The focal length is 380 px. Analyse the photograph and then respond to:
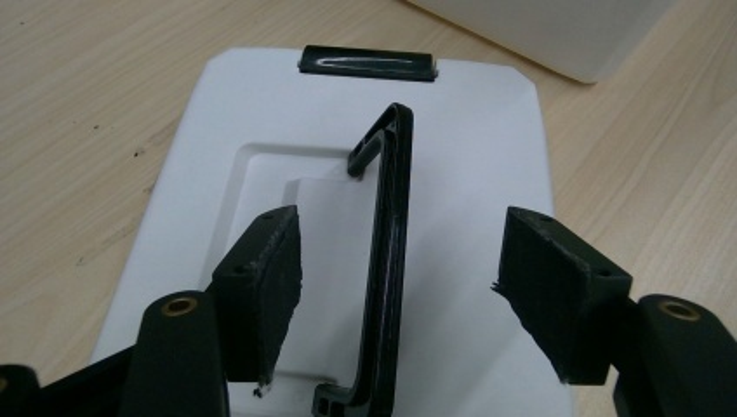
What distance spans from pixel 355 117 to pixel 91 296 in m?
0.15

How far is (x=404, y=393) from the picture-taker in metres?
0.14

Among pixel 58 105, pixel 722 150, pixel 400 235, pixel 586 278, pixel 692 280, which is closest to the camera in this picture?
pixel 586 278

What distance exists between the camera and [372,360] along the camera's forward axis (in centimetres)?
10.0

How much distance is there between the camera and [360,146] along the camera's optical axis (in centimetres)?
16.2

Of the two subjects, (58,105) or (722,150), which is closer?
(722,150)

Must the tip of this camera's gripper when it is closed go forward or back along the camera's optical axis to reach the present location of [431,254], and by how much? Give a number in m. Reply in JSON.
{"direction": "forward", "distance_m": 0.043}

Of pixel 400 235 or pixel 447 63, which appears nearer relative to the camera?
pixel 400 235

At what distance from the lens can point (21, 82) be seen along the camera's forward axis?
9.11 inches

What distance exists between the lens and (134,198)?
19.6 cm

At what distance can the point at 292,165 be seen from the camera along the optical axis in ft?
0.58

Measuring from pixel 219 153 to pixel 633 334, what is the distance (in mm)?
165

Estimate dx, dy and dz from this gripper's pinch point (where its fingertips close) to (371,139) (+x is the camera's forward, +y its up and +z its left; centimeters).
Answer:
(3.6, 3.3, 0.9)

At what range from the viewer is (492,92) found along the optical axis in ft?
0.61

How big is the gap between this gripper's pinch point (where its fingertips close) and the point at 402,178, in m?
0.02

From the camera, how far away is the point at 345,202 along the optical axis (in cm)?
16.5

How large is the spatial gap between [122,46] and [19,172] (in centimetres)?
9.9

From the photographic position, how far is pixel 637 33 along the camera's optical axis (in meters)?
0.18

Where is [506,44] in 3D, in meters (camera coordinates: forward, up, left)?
(0.225, 0.098, -0.084)

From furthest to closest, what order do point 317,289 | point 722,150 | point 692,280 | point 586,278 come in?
point 722,150 > point 692,280 > point 317,289 > point 586,278

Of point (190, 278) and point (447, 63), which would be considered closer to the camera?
point (190, 278)

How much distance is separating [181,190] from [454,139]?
126 mm

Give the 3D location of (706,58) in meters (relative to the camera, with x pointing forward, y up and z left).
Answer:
(0.229, 0.092, -0.208)

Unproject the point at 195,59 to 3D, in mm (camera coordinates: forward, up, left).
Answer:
(235, 93, 108)

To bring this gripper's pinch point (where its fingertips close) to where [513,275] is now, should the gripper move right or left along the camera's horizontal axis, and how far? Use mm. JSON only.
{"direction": "right", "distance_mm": 26}

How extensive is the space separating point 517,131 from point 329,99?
91 mm

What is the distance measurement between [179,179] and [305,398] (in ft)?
0.35
